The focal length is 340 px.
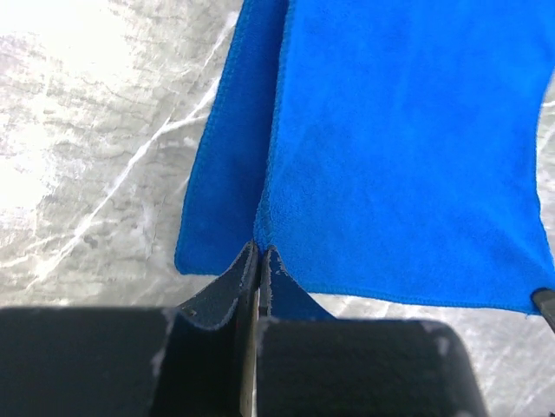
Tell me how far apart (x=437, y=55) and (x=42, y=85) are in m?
0.26

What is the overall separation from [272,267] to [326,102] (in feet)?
0.48

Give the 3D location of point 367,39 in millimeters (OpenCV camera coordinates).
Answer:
(61, -115, 226)

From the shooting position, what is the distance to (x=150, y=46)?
0.579 ft

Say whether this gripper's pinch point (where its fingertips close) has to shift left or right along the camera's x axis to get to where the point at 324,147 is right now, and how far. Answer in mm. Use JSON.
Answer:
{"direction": "right", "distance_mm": 38}

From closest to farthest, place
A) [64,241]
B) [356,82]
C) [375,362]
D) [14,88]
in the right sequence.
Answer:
[375,362] → [14,88] → [64,241] → [356,82]

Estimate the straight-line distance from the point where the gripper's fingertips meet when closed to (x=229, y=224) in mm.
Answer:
73

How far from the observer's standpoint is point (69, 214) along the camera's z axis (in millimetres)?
181

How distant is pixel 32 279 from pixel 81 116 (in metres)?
0.09

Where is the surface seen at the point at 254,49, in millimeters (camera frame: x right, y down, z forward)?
(-13, -95, 199)

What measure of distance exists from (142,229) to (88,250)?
31 mm

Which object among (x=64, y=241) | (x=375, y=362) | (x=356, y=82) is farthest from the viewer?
(x=356, y=82)

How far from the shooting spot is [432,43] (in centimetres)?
24.9

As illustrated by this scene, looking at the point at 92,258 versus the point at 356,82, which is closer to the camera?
the point at 92,258

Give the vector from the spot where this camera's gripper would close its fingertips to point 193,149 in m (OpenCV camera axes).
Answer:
(-0.043, -0.054, 0.052)

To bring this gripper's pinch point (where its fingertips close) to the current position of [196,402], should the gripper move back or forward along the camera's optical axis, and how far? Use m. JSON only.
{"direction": "back", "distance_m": 0.100}

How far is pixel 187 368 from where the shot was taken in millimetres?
44

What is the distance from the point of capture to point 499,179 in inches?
11.90

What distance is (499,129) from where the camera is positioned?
30.1 centimetres

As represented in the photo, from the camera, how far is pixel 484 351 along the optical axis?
0.42 metres

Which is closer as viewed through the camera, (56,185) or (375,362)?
(375,362)

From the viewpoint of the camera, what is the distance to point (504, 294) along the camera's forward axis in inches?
10.86

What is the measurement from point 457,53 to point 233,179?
203 millimetres

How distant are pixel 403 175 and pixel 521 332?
363 mm

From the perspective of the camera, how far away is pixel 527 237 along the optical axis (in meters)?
0.28

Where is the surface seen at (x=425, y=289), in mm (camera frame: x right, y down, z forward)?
(116, 61, 263)
